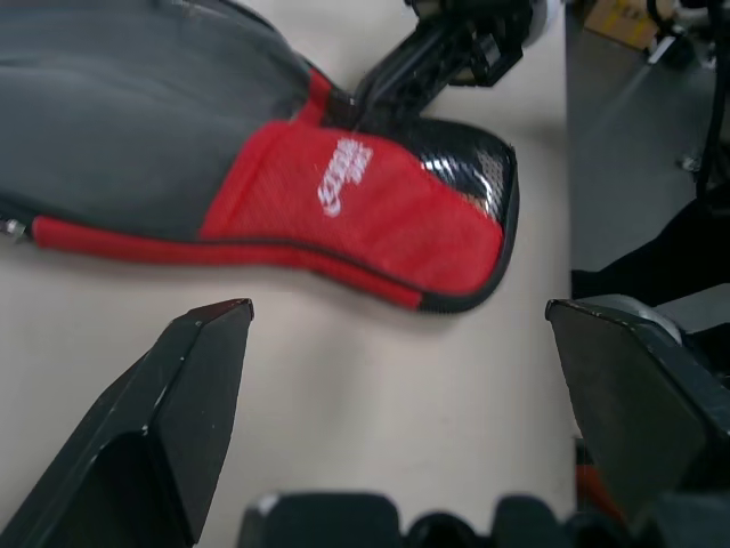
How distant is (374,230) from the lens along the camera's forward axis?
0.177 metres

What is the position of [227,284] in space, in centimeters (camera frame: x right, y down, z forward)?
(-5.2, 0.3, 17.0)

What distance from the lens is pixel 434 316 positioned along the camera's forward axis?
0.189 metres

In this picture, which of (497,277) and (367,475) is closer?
(367,475)

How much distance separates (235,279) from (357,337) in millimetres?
52

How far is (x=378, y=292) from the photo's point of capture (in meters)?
0.176

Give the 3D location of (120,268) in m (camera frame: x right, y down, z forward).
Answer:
(-0.088, -0.003, 0.161)

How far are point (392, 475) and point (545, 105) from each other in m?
0.280

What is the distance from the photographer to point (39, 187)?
0.155 metres

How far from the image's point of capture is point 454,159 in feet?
0.676

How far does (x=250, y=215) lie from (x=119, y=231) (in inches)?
1.78

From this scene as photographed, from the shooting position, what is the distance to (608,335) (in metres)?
0.081

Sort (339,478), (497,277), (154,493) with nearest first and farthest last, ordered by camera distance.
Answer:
(154,493) → (339,478) → (497,277)

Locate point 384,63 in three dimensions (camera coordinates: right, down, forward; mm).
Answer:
(9, -103, 216)

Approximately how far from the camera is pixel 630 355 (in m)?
0.074

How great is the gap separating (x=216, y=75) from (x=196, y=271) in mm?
111

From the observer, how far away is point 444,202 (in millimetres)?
187

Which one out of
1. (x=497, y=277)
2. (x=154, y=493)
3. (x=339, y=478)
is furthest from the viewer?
(x=497, y=277)

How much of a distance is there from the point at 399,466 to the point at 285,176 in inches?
4.52

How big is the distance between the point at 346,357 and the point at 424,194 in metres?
0.074

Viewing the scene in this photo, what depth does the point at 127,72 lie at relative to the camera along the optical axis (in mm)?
206

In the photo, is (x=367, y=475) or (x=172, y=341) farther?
(x=367, y=475)

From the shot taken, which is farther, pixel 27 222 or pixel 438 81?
pixel 438 81
